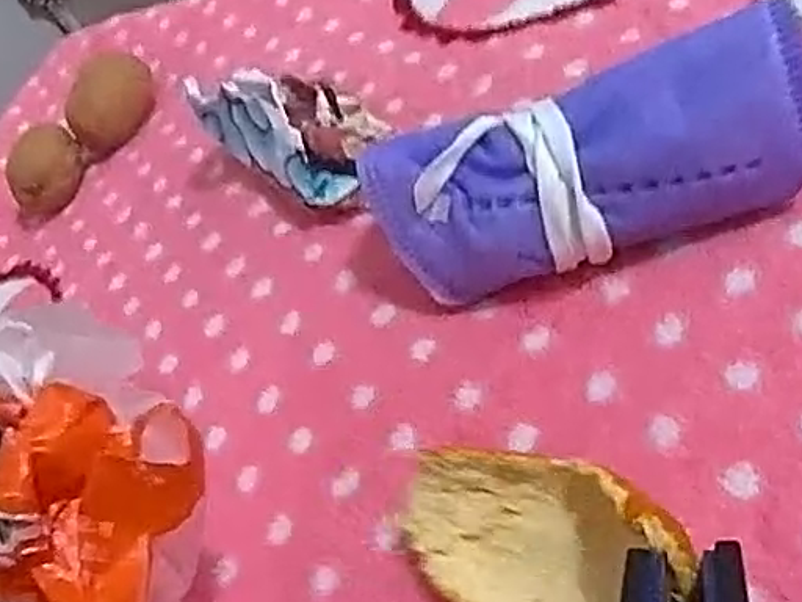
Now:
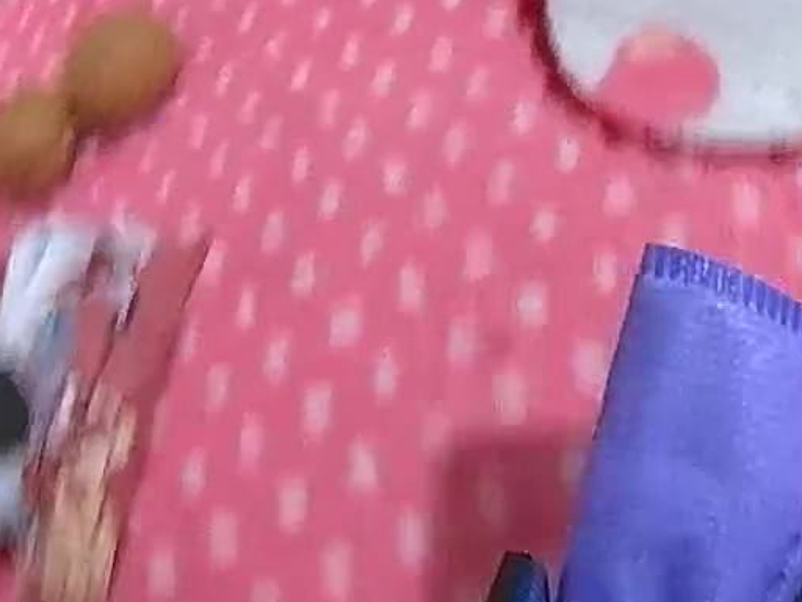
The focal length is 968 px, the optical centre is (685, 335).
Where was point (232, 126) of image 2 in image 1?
[193, 117]
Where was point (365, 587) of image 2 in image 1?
[258, 361]
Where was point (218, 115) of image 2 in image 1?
[182, 113]
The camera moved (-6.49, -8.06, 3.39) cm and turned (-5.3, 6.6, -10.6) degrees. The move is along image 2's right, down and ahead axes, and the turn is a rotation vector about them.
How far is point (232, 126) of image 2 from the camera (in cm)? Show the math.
In image 1: (193, 117)
Lens distortion: too large to triangulate
Depth ≈ 23.9 cm
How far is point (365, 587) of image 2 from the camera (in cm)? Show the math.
In image 1: (258, 361)
Lens distortion: too large to triangulate
Depth ≈ 16.7 cm
